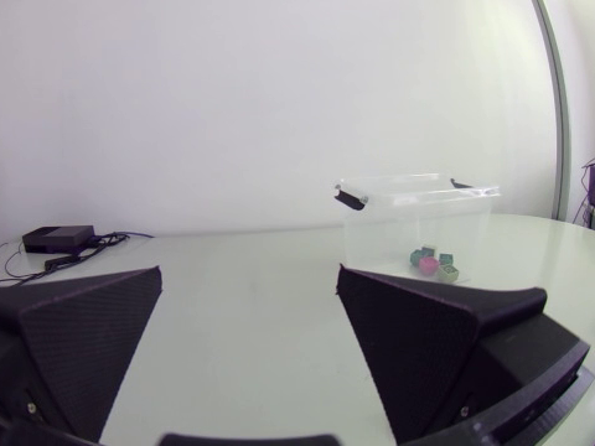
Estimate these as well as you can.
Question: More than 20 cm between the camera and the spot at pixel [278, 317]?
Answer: Yes.

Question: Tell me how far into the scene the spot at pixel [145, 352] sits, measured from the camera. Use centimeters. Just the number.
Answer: 30.3

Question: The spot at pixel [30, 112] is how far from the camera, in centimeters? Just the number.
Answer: 57.4

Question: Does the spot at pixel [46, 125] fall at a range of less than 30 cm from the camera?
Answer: No.

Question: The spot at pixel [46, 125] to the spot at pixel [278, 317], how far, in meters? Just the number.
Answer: 0.931

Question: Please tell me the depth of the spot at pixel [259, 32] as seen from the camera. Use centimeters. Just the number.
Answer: 65.1

